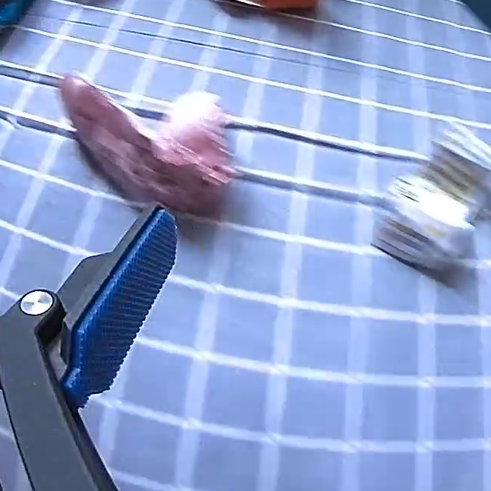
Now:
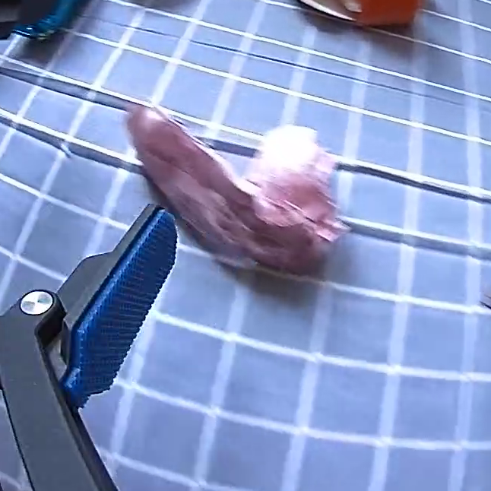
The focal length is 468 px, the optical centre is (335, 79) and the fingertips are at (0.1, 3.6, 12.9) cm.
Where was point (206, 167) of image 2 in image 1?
[119, 121]
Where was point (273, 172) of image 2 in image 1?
[178, 128]
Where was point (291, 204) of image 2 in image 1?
[187, 149]
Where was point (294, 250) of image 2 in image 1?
[191, 190]
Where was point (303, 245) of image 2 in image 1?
[199, 186]
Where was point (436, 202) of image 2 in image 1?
[330, 156]
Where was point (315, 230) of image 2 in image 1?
[209, 173]
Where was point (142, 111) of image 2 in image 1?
[70, 79]
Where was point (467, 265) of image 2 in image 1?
[358, 211]
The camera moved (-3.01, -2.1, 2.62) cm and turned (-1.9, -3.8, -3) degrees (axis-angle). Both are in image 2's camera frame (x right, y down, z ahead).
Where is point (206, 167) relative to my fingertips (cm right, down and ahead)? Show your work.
In image 1: (119, 121)
Lens distortion: large, but it has little effect on this depth
With the camera's turn undone = (119, 121) rotated by (1.9, 3.8, 3) degrees = (155, 94)
Disparity in y = 94 - 167 = -73 px
Pixels from centre = 94 - 79 = 15 px
Depth = (focal length * move down - pixels from centre * move ahead) / disparity = (468 * (-2.1) - 15 * 2.62) / (-73) = (-982.8 - 39.3) / (-73) = -1022.1 / (-73) = 14.0 cm
Right of the camera ~ -4.0 cm
Down from the camera ~ 2.7 cm
From the fingertips = (right, down, depth) - fingertips = (-4.0, 2.7, 14.0) - (0.1, 3.6, 12.9) = (-4.1, -0.9, 1.1) cm
Between the fingers? maybe
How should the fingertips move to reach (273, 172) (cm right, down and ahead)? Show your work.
In image 1: (178, 128)
Lens distortion: small
With the camera's turn undone = (178, 128) rotated by (1.9, 3.8, 3) degrees = (210, 104)
Disparity in y = 104 - 172 = -68 px
Pixels from centre = 104 - 79 = 25 px
Depth = (focal length * move down - pixels from centre * move ahead) / disparity = (468 * (-2.1) - 25 * 2.62) / (-68) = (-982.8 - 65.5) / (-68) = -1048.3 / (-68) = 15.4 cm
Right of the camera ~ -2.1 cm
Down from the camera ~ 3.2 cm
From the fingertips = (right, down, depth) - fingertips = (-2.1, 3.2, 15.4) - (0.1, 3.6, 12.9) = (-2.2, -0.4, 2.5) cm
Between the fingers? no
